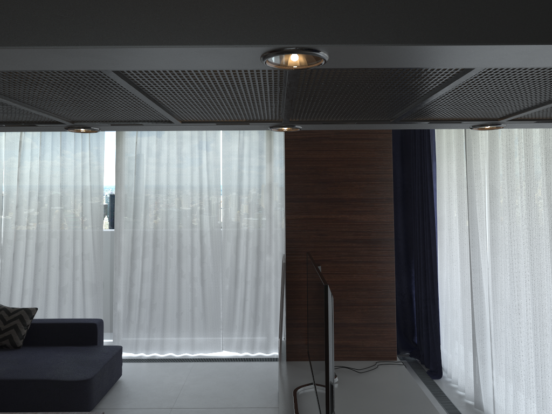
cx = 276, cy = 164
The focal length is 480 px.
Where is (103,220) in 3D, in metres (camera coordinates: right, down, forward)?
(-1.88, 0.61, 5.19)

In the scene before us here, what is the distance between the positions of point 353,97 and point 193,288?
15.9 feet

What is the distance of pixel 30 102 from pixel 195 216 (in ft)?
15.4

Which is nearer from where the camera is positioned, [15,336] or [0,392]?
[0,392]

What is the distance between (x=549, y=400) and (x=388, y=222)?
4.63ft

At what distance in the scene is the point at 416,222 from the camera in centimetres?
491

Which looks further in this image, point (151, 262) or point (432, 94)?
point (151, 262)

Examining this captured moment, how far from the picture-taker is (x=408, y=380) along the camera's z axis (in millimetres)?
3049

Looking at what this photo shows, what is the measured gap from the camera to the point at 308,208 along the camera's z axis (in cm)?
348

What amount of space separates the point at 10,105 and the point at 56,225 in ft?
16.9

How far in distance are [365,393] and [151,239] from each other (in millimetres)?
3048

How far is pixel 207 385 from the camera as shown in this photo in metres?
4.25

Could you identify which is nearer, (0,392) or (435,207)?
(0,392)

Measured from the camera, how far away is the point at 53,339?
14.7ft

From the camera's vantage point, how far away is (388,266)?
3453 millimetres

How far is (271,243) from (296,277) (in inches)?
66.5

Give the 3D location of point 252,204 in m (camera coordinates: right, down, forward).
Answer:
(-0.26, 0.44, 5.19)

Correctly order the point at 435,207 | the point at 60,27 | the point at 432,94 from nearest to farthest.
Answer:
the point at 60,27
the point at 432,94
the point at 435,207

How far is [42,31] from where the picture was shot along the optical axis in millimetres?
344

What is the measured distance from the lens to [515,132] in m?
3.13

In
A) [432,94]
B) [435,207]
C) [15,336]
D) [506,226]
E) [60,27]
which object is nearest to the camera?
[60,27]

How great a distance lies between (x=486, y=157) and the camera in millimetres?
3558

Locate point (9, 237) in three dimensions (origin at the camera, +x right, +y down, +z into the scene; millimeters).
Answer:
(-2914, 803, 5206)
